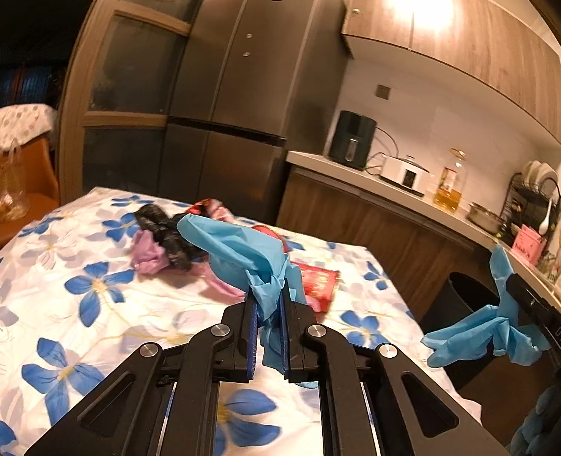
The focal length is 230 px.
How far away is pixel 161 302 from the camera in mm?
235

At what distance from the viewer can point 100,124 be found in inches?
30.16

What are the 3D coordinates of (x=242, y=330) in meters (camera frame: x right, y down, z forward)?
(-0.013, 0.037, 0.078)

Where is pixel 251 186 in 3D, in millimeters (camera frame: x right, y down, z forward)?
(-123, -172, 957)

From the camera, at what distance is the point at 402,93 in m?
1.128

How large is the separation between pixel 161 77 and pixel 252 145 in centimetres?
77.4

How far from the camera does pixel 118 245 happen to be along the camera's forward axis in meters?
0.294

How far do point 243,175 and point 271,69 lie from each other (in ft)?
1.550

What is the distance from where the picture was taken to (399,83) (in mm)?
1115

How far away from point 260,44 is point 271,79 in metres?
0.196

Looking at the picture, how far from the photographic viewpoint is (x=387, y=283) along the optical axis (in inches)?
18.24

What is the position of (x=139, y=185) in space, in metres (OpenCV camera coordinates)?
(-0.839, -0.258, 1.189)

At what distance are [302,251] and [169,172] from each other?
3.294 ft

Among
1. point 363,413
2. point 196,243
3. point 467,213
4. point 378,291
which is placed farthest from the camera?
point 467,213

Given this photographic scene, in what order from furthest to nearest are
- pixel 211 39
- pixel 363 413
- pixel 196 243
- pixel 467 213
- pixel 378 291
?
pixel 467 213
pixel 211 39
pixel 378 291
pixel 196 243
pixel 363 413

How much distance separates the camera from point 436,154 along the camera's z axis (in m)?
1.139

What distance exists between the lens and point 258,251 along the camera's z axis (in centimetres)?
10.9

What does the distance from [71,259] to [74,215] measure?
0.155 m

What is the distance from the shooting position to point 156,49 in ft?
2.750

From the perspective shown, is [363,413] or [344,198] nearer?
[363,413]

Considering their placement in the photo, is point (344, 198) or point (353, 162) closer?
point (344, 198)

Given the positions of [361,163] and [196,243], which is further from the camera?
[361,163]

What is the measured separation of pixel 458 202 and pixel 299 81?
1.012 meters
